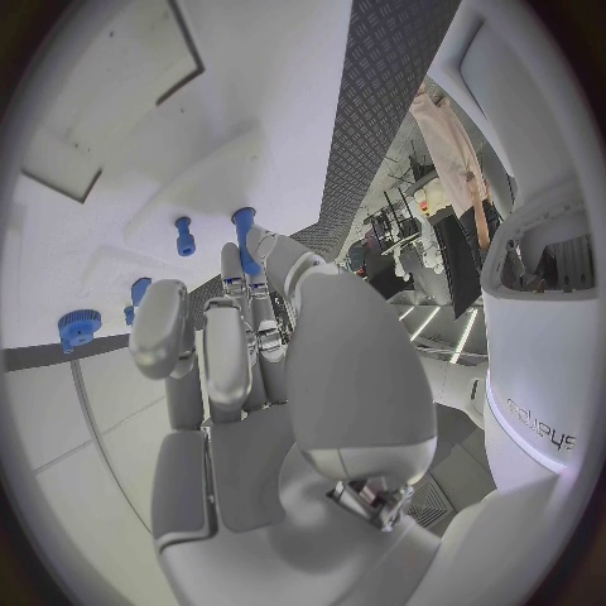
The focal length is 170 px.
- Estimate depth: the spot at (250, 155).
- 90 millimeters
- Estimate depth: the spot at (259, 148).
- 89 millimeters
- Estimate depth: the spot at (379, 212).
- 2104 millimeters
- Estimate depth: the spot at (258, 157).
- 94 millimeters
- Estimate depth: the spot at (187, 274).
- 178 millimeters
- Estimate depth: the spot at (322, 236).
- 321 millimeters
